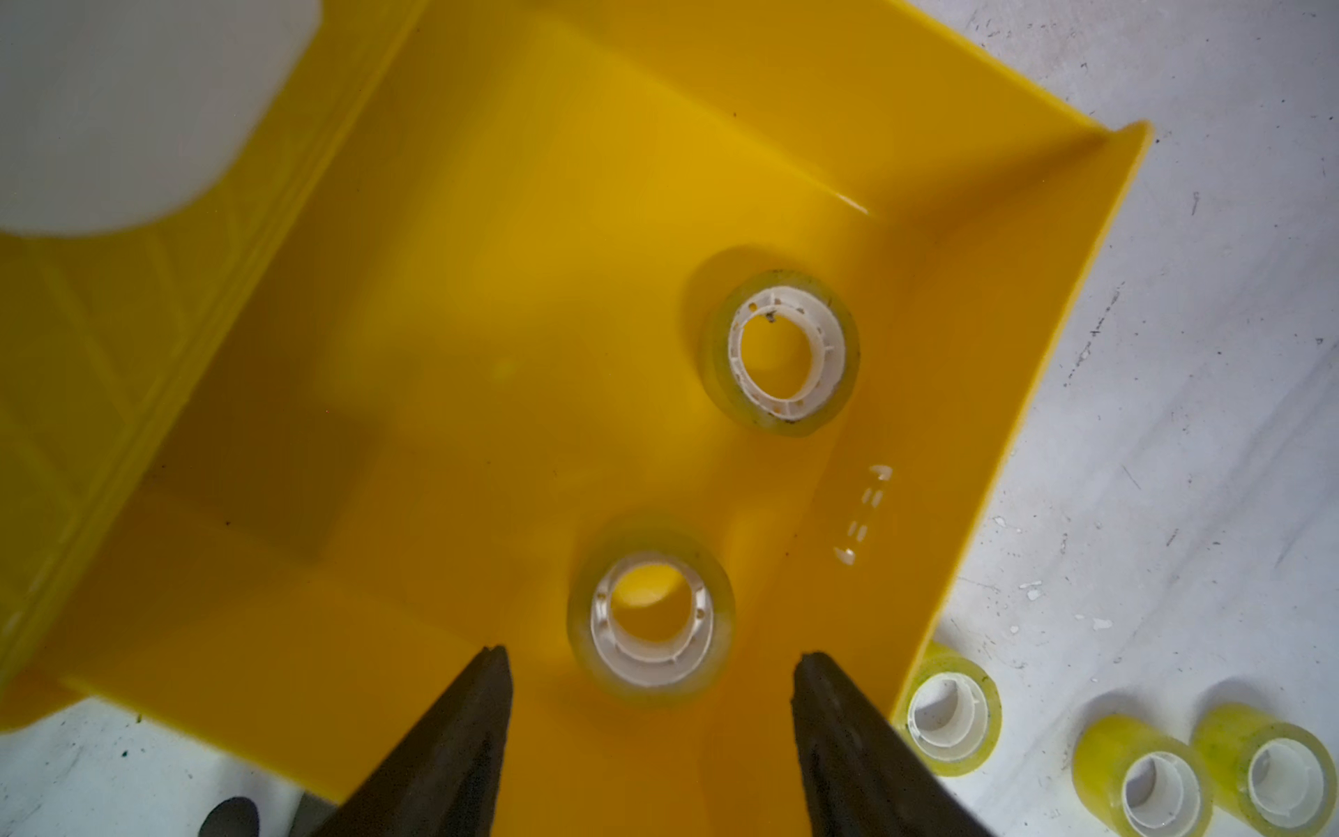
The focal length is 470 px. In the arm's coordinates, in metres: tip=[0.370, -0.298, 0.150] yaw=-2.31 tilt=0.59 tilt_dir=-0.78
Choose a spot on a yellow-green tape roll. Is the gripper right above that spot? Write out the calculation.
Yellow-green tape roll: at (1141, 780)
Spot straight below the gripper: (654, 606)
Gap right in the picture ≈ 0.231 m
Gap up in the picture ≈ -0.096 m
Picture right, in the arm's axes = (cos(yaw), sin(yaw)) = (cos(-2.31), sin(-2.31)) = (-0.674, -0.739)
Picture up, in the arm's axes = (-sin(yaw), cos(yaw)) = (0.739, -0.674)
Move = gap right × picture right + gap up × picture up = 0.231 × (-0.674, -0.739) + (-0.096) × (0.739, -0.674) = (-0.227, -0.106) m
Target = tip + move = (0.370, -0.298) + (-0.227, -0.106) = (0.143, -0.404) m
Length of the move = √((-0.227)² + (-0.106)²) = 0.251 m
Lined up (within 0.02 m)? 0.251 ≥ 0.02, so no
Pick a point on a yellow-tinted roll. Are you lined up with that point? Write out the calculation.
Yellow-tinted roll: at (788, 294)
Spot straight below the gripper: (654, 606)
Gap right in the picture ≈ 0.039 m
Gap up in the picture ≈ 0.087 m
Picture right, in the arm's axes = (cos(yaw), sin(yaw)) = (cos(-2.31), sin(-2.31)) = (-0.674, -0.739)
Picture up, in the arm's axes = (-sin(yaw), cos(yaw)) = (0.739, -0.674)
Move = gap right × picture right + gap up × picture up = 0.039 × (-0.674, -0.739) + 0.087 × (0.739, -0.674) = (0.038, -0.087) m
Target = tip + move = (0.370, -0.298) + (0.038, -0.087) = (0.408, -0.385) m
Length of the move = √(0.038² + (-0.087)²) = 0.095 m
Lined up (within 0.02 m)? 0.095 ≥ 0.02, so no
